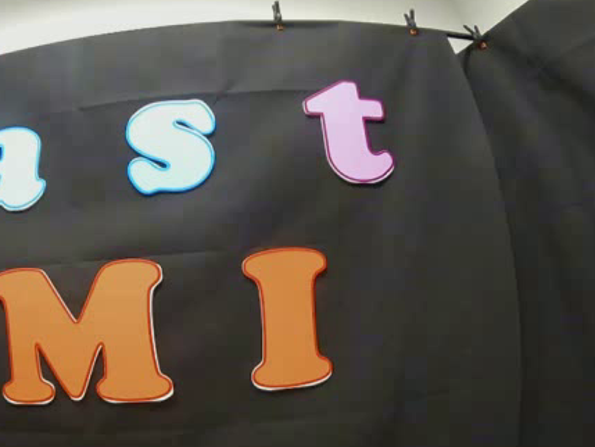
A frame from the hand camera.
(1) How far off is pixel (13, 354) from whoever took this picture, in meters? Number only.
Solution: 0.700
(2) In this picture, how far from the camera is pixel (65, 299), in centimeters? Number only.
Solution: 75.7
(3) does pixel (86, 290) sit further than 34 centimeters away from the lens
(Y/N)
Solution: Y.
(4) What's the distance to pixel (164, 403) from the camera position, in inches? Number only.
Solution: 28.7
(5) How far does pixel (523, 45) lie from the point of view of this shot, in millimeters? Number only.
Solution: 967
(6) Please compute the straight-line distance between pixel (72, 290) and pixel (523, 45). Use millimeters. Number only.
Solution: 1252
